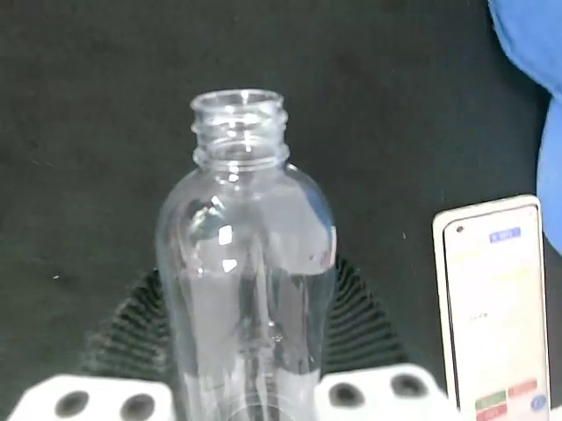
Query: Is it pixel column 435, row 265 or pixel column 67, row 284 that's closer to the camera?
Result: pixel column 67, row 284
Query: How far does pixel column 483, row 69 lie from the point of view of this shot (inches)? Number only.
Result: 9.1
Query: Pixel column 151, row 256 — depth (inches)? Number only.
Result: 7.6
Query: Checking: how far is pixel column 543, row 321 from my camera right now (inches)? Number only.
Result: 10.0
